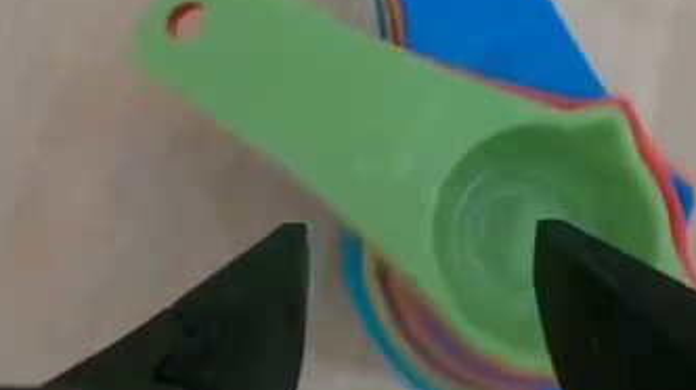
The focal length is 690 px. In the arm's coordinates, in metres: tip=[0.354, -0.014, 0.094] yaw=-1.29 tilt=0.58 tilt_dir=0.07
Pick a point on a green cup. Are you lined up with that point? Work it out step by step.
Green cup: pixel (497, 202)
Going straight down, the gripper lands at: (393, 254)
Offset right in the image ≈ 0.023 m
Offset up in the image ≈ 0.011 m
Image right, in the arm's axes = (cos(yaw), sin(yaw)) = (cos(-1.29), sin(-1.29)) = (0.277, -0.961)
Image up, in the arm's axes = (-sin(yaw), cos(yaw)) = (0.961, 0.277)
Move = offset right * image right + offset up * image up = 0.023 * (0.277, -0.961) + 0.011 * (0.961, 0.277) = (0.017, -0.019) m
Goal = tip + move = (0.354, -0.014) + (0.017, -0.019) = (0.371, -0.033) m
Distance to move = sqrt(0.017^2 + (-0.019)^2) = 0.025 m
Lined up (within 0.02 m)? 0.025 >= 0.02, so no
